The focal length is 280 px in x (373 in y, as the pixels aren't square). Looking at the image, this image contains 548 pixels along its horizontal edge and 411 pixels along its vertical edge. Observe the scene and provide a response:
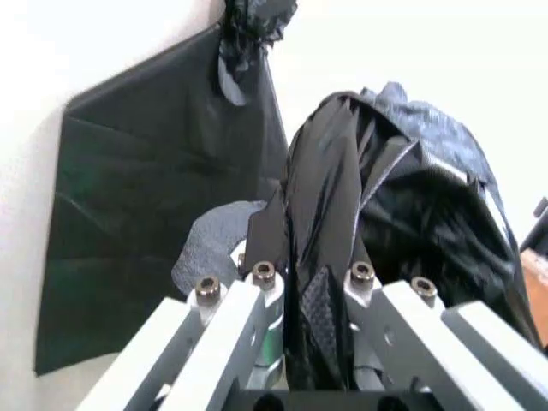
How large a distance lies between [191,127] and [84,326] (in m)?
0.227

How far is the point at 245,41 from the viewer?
0.312m

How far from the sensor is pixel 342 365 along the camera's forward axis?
0.097 meters

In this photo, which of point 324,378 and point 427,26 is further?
point 427,26

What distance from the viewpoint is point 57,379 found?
1.274 feet

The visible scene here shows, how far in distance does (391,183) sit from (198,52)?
233 millimetres

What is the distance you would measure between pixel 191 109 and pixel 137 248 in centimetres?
14.6

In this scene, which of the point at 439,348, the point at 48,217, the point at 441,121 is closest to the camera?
the point at 439,348

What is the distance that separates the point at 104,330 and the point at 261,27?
13.34 inches

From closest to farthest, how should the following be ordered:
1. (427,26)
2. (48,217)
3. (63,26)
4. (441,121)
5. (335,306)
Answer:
1. (335,306)
2. (441,121)
3. (63,26)
4. (48,217)
5. (427,26)

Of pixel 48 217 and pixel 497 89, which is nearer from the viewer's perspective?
pixel 48 217

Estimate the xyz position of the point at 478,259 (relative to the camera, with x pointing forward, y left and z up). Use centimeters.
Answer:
(18.8, -13.8, -2.7)

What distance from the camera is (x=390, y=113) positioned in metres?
0.161

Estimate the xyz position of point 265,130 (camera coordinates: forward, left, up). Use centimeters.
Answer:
(38.3, 1.0, 7.8)

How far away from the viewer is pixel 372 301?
8.2 centimetres

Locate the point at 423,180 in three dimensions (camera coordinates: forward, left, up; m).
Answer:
(0.169, -0.091, 0.012)

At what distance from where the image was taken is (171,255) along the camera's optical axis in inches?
14.80

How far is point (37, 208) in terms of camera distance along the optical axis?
0.960 feet

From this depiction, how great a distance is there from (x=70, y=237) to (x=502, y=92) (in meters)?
0.962

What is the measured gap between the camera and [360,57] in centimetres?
43.9

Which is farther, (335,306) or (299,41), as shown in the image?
(299,41)

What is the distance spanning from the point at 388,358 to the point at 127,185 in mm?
311

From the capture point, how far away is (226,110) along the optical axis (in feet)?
1.122
